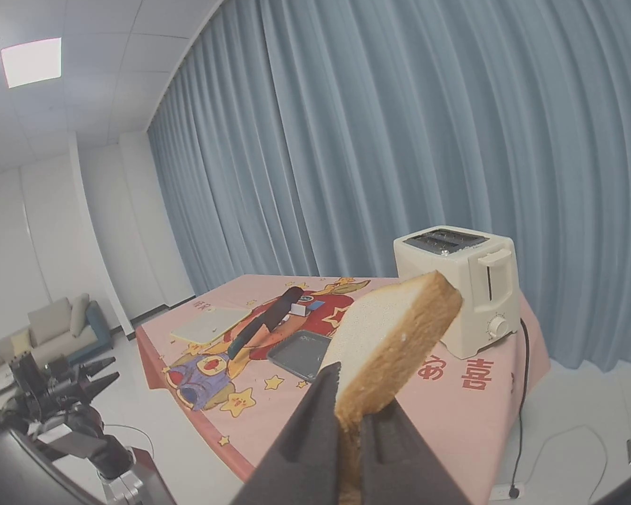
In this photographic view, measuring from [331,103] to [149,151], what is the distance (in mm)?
3725

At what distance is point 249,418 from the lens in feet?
1.092

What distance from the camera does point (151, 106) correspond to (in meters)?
2.779

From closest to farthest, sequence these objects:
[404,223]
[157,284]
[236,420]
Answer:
[236,420] < [404,223] < [157,284]

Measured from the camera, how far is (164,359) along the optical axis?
22.80 inches

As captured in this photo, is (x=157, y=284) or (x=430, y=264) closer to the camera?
(x=430, y=264)

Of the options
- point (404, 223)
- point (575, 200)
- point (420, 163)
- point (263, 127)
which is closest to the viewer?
point (575, 200)

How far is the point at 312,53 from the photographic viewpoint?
1122mm

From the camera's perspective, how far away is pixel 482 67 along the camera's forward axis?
2.122 ft

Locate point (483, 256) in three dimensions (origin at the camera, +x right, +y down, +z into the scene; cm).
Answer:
(22.3, 0.7, 28.1)

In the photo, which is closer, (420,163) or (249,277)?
(420,163)

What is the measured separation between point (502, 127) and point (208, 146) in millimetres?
2278

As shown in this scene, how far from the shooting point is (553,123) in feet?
1.808

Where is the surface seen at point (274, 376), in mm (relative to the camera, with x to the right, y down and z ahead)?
(-78, 222, 418)

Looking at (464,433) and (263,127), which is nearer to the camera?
(464,433)

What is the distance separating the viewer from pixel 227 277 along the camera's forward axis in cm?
270.8

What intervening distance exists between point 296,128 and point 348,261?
83.3 centimetres

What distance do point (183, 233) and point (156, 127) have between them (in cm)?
162.7

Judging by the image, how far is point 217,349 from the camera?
57.1 cm

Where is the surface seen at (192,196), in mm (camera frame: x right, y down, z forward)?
(-1439, -630, 2708)

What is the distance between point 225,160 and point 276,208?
0.752 meters

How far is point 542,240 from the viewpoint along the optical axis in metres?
0.709

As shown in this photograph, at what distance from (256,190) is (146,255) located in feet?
9.811
